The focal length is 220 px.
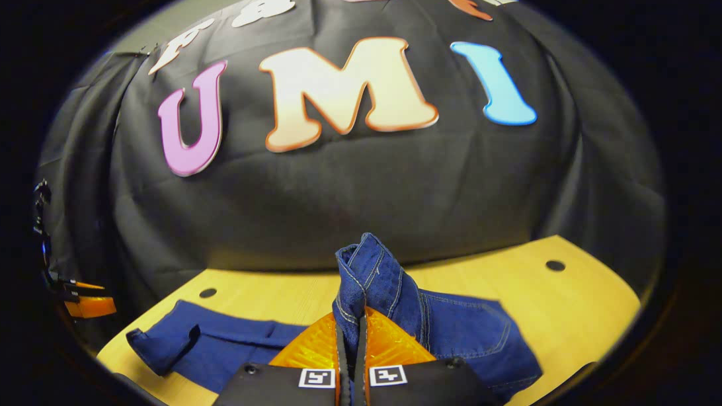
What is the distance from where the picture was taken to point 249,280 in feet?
1.506

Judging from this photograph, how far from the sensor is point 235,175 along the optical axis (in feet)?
1.431

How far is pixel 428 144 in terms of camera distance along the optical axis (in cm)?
41.6

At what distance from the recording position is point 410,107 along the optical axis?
1.316 feet

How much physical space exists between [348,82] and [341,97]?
0.157ft

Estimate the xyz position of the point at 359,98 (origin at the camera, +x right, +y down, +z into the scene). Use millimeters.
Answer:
(-1, -251, 399)

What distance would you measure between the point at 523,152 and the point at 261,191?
2.143 ft

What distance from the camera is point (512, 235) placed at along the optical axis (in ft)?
1.521

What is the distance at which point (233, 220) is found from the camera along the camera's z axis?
0.474m

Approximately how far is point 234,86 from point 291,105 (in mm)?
186

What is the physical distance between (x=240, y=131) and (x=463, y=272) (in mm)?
617

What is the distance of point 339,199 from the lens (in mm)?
451

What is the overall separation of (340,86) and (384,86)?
94 millimetres

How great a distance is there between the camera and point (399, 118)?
1.333ft

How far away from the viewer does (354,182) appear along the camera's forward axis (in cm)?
44.0

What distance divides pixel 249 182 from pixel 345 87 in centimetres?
32.4

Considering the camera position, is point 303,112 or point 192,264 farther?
point 192,264

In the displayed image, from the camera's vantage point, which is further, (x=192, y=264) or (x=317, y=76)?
(x=192, y=264)

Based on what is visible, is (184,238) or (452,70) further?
(184,238)

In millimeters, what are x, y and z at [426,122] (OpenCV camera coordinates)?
(139, -195, 406)

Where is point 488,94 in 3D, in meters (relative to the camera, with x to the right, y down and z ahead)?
(0.316, -0.308, 0.382)
